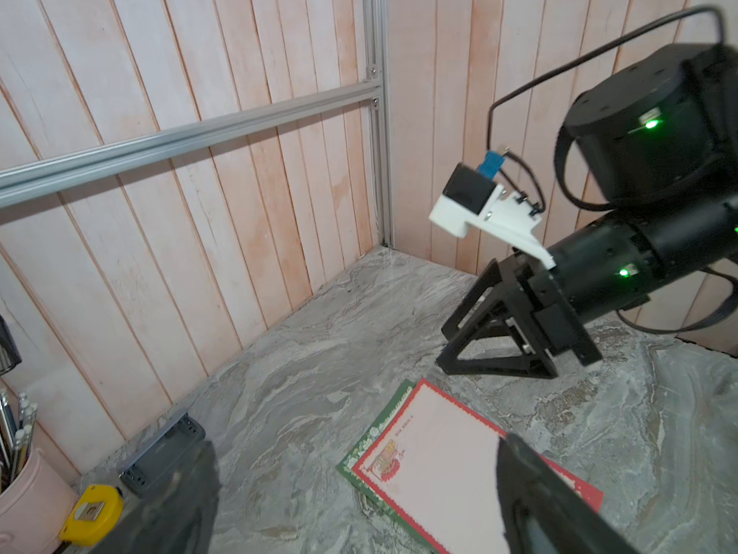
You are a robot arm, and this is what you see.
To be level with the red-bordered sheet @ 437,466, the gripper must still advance 21 centimeters.
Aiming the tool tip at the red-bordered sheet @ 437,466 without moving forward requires 10 centimeters to the right and 33 centimeters down.
